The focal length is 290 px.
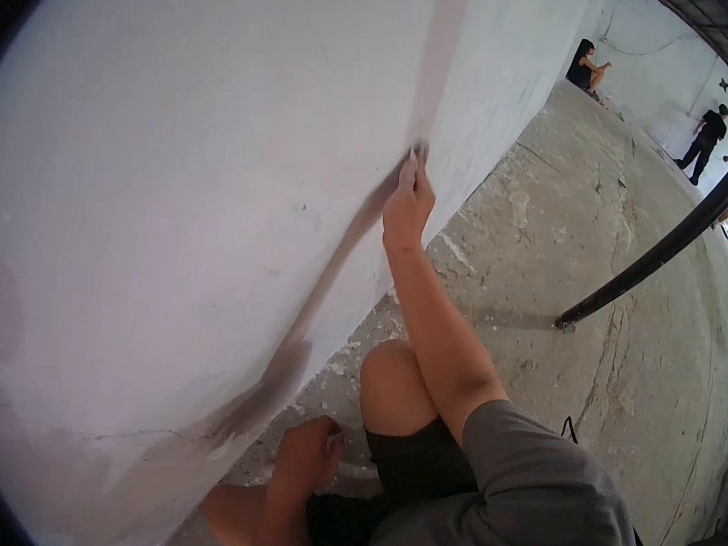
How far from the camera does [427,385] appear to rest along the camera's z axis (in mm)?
365

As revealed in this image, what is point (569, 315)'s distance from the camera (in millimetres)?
801

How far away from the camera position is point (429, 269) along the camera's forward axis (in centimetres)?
36.5

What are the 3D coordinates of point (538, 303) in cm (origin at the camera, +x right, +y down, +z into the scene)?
(65.1, 11.4, 92.4)

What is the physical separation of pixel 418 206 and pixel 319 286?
18.3 cm

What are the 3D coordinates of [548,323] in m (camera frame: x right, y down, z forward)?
(0.675, 0.186, 0.880)

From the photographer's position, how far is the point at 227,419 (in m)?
0.400

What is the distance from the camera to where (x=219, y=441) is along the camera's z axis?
1.361 ft

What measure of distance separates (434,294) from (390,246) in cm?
8.7

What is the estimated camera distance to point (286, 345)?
0.444 metres

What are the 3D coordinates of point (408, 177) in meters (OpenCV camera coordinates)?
(0.058, -0.129, 0.368)

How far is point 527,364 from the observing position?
0.806 m

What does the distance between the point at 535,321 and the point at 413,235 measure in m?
0.795

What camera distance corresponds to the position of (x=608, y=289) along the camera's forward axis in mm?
637

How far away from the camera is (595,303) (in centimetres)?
65.1
